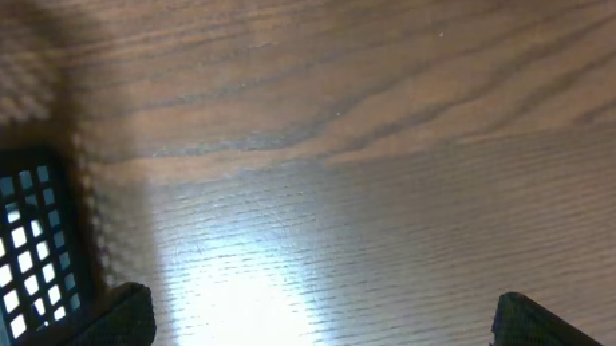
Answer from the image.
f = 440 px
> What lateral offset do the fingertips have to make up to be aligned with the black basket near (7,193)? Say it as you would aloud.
One hundred forty-three millimetres left.
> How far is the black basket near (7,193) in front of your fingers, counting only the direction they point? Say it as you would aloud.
One hundred millimetres.
